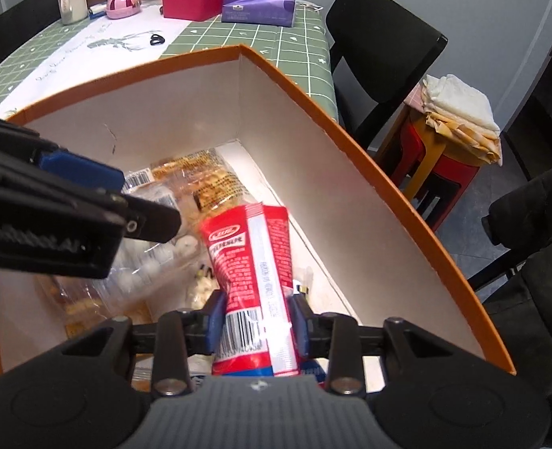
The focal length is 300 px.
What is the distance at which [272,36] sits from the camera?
49.1 centimetres

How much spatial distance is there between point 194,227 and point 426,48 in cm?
40.7

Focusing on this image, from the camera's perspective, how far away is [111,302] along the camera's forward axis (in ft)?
0.530

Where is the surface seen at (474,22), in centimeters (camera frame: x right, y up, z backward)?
(65.9, 65.6, -64.4)

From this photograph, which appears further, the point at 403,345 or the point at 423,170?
the point at 423,170

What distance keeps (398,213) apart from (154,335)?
123 mm

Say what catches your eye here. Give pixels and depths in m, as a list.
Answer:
- red-and-white packet [256,263]: 0.143 m
- snack box [380,183]: 0.148 m

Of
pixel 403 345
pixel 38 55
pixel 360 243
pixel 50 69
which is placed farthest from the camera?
pixel 38 55

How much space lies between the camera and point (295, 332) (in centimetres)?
11.7

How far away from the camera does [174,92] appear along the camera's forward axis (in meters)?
0.220

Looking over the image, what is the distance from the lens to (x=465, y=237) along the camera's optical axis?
121.2 cm

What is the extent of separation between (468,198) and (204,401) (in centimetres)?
169.5

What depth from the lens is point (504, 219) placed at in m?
0.499

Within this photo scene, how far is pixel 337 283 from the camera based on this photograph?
0.229m

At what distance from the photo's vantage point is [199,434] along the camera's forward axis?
0.132 feet

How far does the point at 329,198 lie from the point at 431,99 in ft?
2.212

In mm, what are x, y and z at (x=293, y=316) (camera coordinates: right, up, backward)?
(7, -38, -121)

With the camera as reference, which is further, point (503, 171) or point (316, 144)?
point (503, 171)
